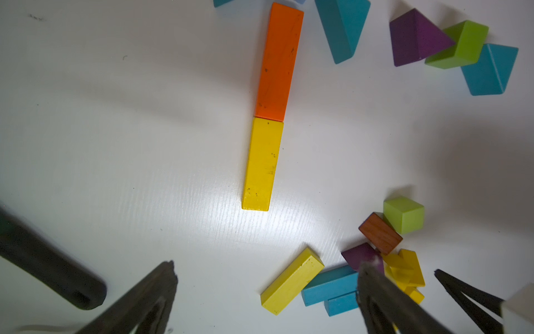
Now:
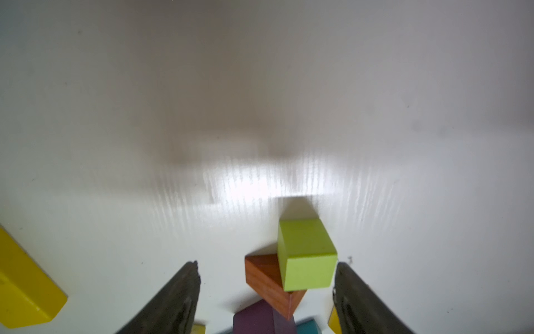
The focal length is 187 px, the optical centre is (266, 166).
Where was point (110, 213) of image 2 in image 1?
[327, 156]
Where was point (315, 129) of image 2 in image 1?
[427, 145]
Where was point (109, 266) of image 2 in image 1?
[303, 190]
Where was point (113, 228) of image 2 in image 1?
[322, 165]
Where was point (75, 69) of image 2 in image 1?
[361, 89]
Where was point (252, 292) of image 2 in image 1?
[359, 237]
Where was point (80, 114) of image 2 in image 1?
[350, 106]
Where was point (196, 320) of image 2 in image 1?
[317, 252]
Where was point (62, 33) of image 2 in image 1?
[365, 76]
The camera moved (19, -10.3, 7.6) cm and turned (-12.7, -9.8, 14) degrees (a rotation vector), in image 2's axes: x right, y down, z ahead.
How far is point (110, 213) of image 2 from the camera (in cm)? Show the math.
In image 1: (327, 156)
Lens distortion: small
With the camera's turn undone = (327, 156) rotated by (12.7, 9.8, -14) degrees = (358, 90)
Shift in x = 358 - 110 = 248 px
Pixels from centre = 358 - 266 = 92 px
Depth = (focal length × move right - pixels from centre × move ahead) / shift = (187 × 19 - 92 × 7.6) / 248 = (3553 - 699.2) / 248 = 2853.8 / 248 = 11.5 cm
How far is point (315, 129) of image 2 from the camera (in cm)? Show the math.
In image 1: (427, 145)
Lens distortion: small
With the camera's turn undone = (427, 145) rotated by (12.7, 9.8, -14) degrees = (492, 37)
Shift in x = 492 - 315 = 177 px
Pixels from centre = 492 - 266 = 226 px
Depth = (focal length × move right - pixels from centre × move ahead) / shift = (187 × 19 - 226 × 7.6) / 177 = (3553 - 1717.6) / 177 = 1835.4 / 177 = 10.4 cm
